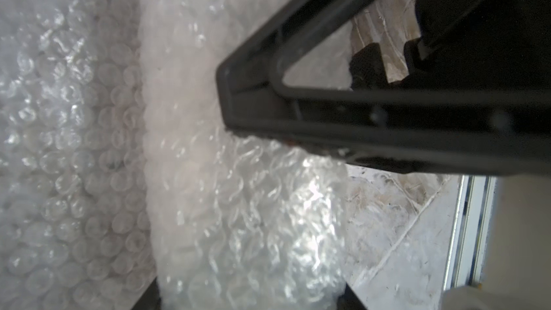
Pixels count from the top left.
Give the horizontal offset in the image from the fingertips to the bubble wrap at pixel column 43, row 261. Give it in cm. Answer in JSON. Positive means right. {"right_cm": -8.9}
